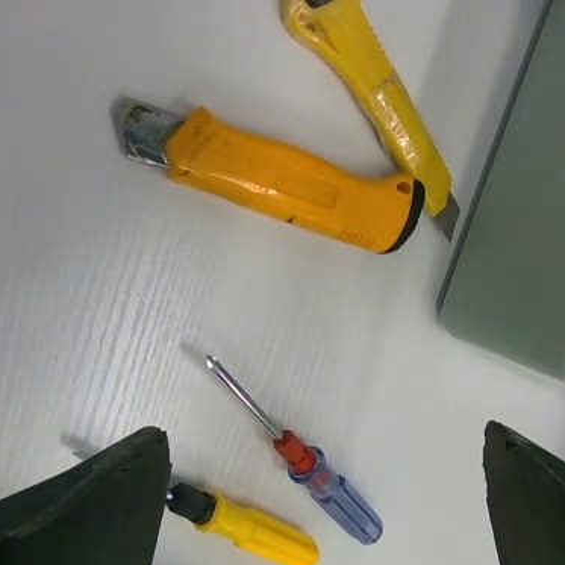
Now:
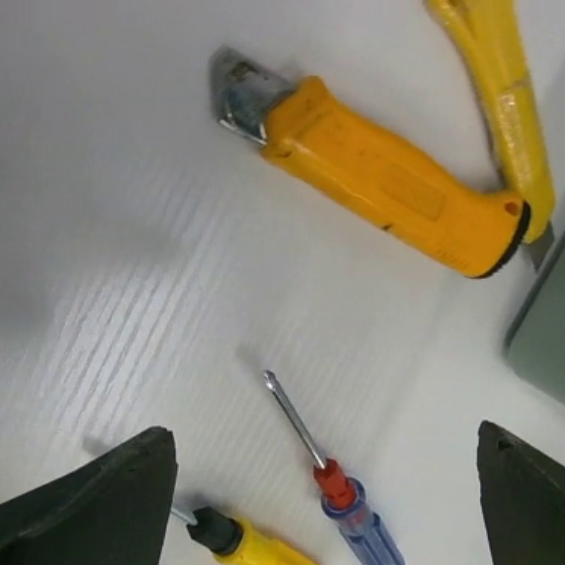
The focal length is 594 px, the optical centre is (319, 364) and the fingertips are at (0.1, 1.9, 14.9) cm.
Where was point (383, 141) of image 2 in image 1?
[270, 149]
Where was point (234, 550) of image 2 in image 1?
[209, 518]
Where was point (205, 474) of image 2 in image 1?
[177, 456]
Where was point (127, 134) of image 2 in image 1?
[52, 177]
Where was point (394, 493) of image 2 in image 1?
[368, 458]
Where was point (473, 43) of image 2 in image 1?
[337, 55]
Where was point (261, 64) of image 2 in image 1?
[153, 104]
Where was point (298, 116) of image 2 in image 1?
[189, 140]
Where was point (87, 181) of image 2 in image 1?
[25, 220]
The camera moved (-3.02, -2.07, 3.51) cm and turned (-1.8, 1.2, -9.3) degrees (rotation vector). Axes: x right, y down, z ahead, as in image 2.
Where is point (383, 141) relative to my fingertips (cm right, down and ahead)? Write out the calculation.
Match in image 1: (270, 149)
Lens distortion: small
Corrected for the turn = (270, 149) rotated by (1.8, -1.2, 9.3) degrees = (294, 121)
Shift in x = 294 − 383 = -89 px
Pixels from centre = 294 − 319 = -25 px
Depth = (focal length × move right − pixels from centre × move ahead) ÷ shift = (594 × (-3.02) − (-25) × 3.51) ÷ (-89) = (-1793.88 − (-87.75)) ÷ (-89) = -1706.13 ÷ (-89) = 19.2 cm
Right of the camera = (x − centre x) × depth ÷ focal length = (383 − 319) × 19.2 ÷ 594 = 2.1 cm
Down from the camera = (y − centre y) × depth ÷ focal length = (141 − 364) × 19.2 ÷ 594 = -7.2 cm
Offset = (right, down, depth) − fingertips = (2.1, -7.2, 19.2) − (0.1, 1.9, 14.9) = (2.0, -9.1, 4.3) cm
Between the fingers? no
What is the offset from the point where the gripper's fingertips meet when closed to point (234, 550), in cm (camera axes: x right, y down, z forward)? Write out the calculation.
Match in image 1: (209, 518)
Lens distortion: small
Corrected for the turn = (209, 518) rotated by (1.8, -1.2, 9.3) degrees = (175, 478)
Shift in y = 478 − 550 = -72 px
Pixels from centre = 478 − 364 = 114 px
Depth = (focal length × move down − pixels from centre × move ahead) ÷ shift = (594 × (-2.07) − 114 × 3.51) ÷ (-72) = (-1229.58 − 400.14) ÷ (-72) = -1629.72 ÷ (-72) = 22.6 cm
Right of the camera = (x − centre x) × depth ÷ focal length = (234 − 319) × 22.6 ÷ 594 = -3.2 cm
Down from the camera = (y − centre y) × depth ÷ focal length = (550 − 364) × 22.6 ÷ 594 = 7.1 cm
Offset = (right, down, depth) − fingertips = (-3.2, 7.1, 22.6) − (0.1, 1.9, 14.9) = (-3.3, 5.2, 7.7) cm
Between the fingers? no
